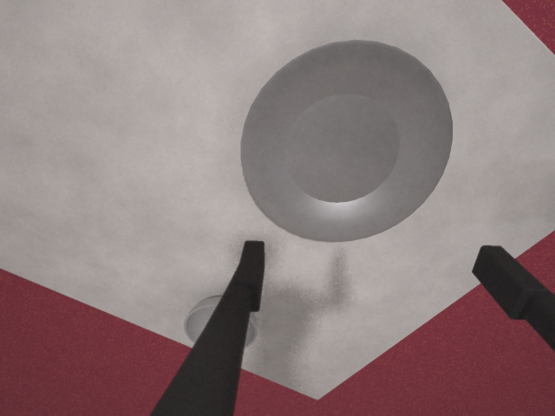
Input: Say the move that gets the fingers lined up with the spot at pixel (403, 87). Measure in cm.
Output: Move 6.5 centimetres to the right and 4.2 centimetres up to align with the spot at pixel (403, 87).
Input: Should the jaws be shifted right to match up with the spot at pixel (298, 146)?
Output: No.
Input: I need to line up with the spot at pixel (173, 234). How far sideways, in cm?
Output: Maybe 16.6 centimetres to the left.
Input: In the direction the gripper is pointing, how far off is the plate @ (346, 140), in cm?
Output: Estimated 19.3 centimetres.
